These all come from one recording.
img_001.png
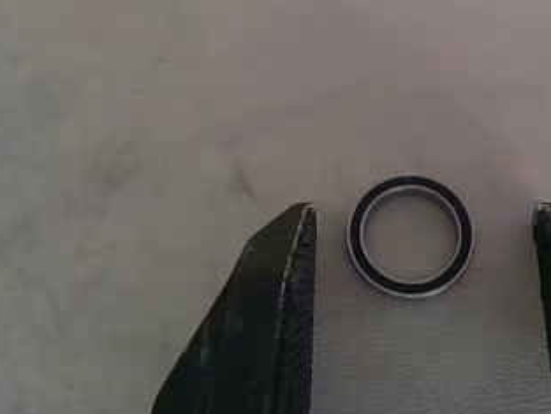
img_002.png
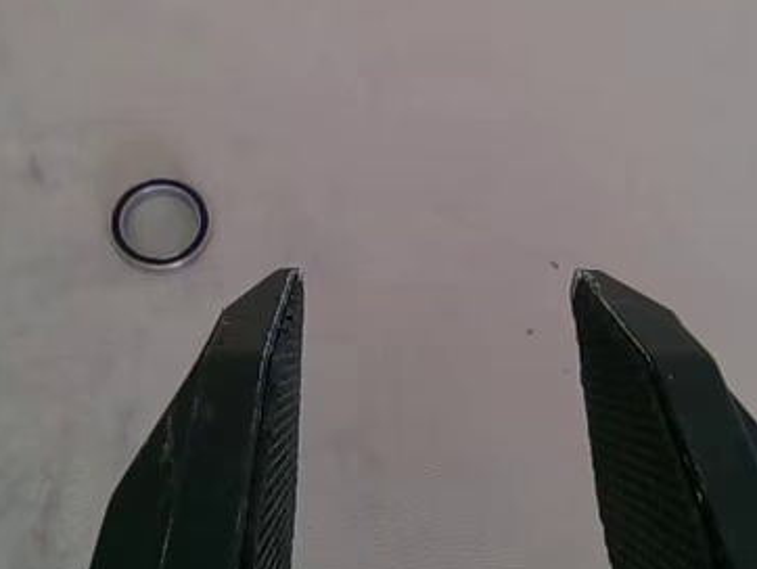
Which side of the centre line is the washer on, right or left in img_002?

left

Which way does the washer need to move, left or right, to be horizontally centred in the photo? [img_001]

left

